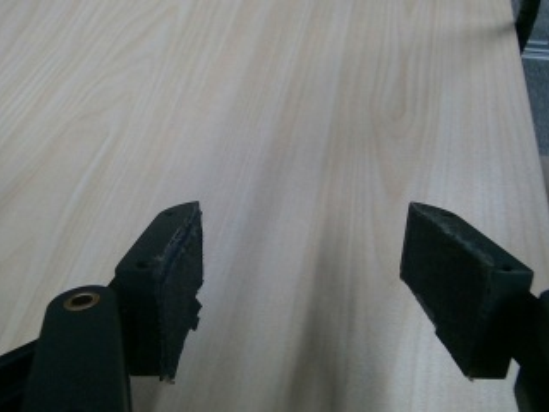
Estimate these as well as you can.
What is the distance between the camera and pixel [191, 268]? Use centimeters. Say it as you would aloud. nine centimetres
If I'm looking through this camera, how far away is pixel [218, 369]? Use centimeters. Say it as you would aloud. fourteen centimetres
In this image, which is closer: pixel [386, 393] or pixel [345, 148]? pixel [386, 393]
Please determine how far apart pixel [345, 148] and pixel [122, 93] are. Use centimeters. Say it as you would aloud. fourteen centimetres
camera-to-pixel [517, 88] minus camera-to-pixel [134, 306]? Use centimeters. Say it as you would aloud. fourteen centimetres
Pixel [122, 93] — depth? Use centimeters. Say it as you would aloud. twenty-three centimetres
